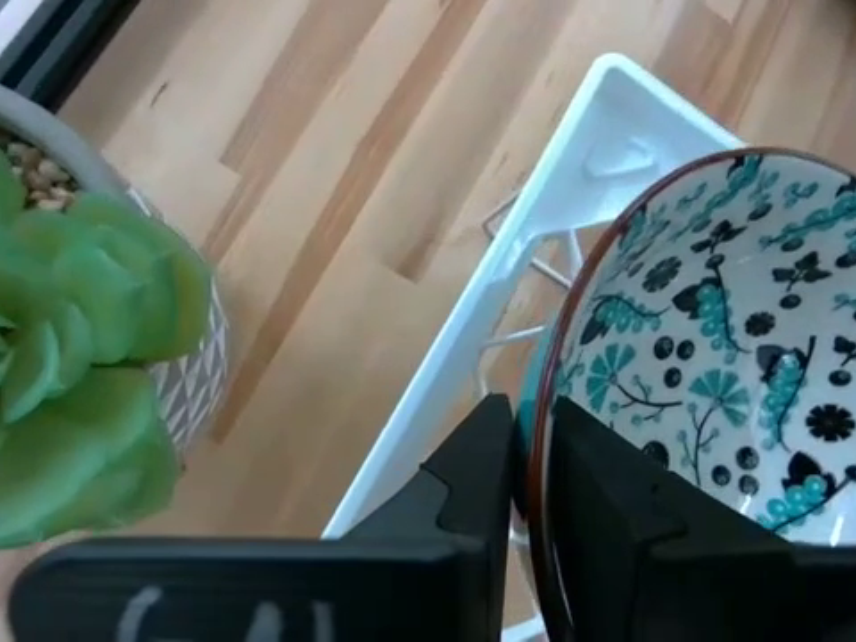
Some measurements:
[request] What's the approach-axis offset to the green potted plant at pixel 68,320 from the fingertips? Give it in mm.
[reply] 21 mm from the fingertips.
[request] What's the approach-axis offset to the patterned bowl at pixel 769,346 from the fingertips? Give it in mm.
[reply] 47 mm from the fingertips.
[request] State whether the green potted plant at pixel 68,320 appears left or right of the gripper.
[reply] Confirmed: left.
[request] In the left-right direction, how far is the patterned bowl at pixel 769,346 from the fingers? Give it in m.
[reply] About 0.067 m to the right, I think.
